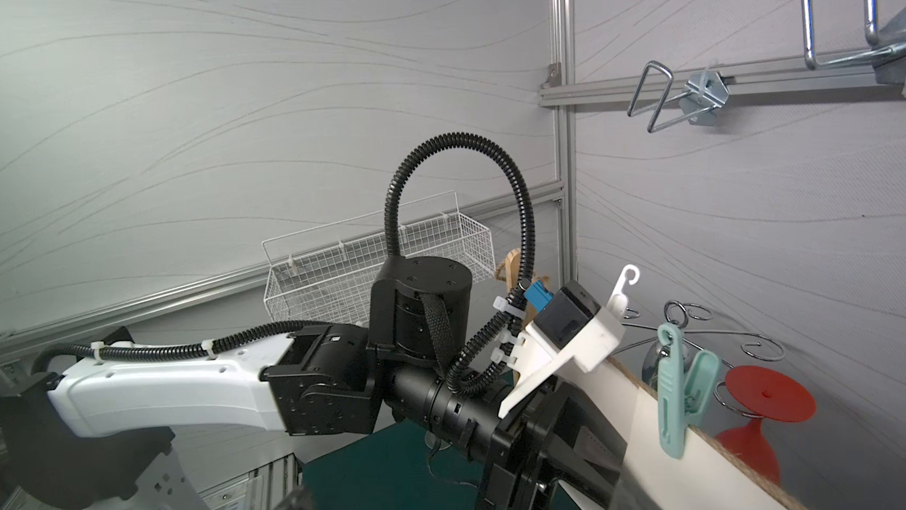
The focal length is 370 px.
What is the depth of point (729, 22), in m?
0.458
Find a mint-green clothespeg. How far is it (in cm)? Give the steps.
Location: (683, 391)
Edges: (657, 390), (711, 391)
Span in the image = sqrt((711 - 657)^2 + (391 - 390)^2) = 54 px
Physical span: about 2.9 cm
Depth = focal length * physical span / span in the image = 370 * 2.9 / 54 = 19.9 cm
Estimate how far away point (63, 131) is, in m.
0.479
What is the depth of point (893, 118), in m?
0.358
